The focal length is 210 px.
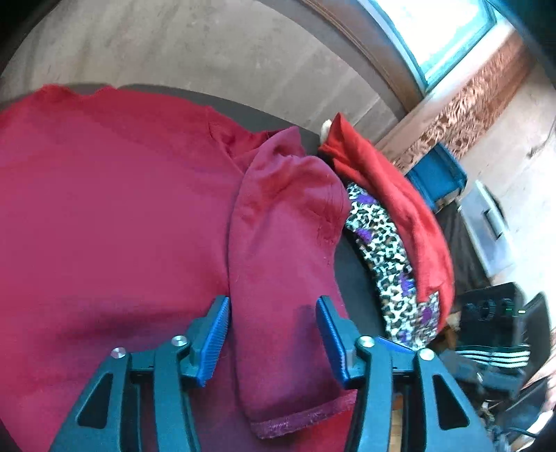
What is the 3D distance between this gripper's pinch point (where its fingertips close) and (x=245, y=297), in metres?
0.018

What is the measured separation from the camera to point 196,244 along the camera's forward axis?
0.473 feet

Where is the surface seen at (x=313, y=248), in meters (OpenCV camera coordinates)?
(0.032, 0.003, 0.176)

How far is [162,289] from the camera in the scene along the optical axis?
11.4cm

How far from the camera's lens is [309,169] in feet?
0.683

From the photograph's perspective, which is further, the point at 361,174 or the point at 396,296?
the point at 361,174

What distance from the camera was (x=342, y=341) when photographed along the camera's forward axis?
84 millimetres

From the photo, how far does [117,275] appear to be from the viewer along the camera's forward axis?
0.331 ft

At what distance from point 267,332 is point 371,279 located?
194mm

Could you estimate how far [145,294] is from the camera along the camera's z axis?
0.106 metres

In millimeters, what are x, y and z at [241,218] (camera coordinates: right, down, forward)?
(-26, -20, 170)

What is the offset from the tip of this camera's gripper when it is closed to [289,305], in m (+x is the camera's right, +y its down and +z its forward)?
(0.010, 0.004, 0.005)

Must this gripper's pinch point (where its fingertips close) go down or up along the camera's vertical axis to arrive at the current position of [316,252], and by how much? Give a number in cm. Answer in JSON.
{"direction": "up", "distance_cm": 2.8}

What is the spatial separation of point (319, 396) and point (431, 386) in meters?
0.069

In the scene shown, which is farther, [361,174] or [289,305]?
[361,174]

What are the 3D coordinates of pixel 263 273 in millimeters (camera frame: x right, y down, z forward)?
(-7, 20, 147)

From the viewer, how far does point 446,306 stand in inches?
11.73

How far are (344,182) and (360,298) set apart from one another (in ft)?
0.700

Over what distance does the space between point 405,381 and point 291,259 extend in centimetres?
11.2

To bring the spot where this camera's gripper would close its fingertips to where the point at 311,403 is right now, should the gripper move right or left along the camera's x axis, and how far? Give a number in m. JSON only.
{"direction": "right", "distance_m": 0.022}

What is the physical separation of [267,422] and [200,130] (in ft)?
0.913

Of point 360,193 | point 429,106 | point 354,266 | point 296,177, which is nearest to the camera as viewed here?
point 296,177

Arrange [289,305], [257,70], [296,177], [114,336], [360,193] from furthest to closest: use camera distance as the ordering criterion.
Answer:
[257,70]
[360,193]
[296,177]
[289,305]
[114,336]

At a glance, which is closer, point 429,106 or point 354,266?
point 354,266

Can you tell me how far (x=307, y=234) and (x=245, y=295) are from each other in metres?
0.077

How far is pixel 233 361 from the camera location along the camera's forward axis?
11.4 centimetres

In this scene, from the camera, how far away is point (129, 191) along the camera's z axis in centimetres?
13.2
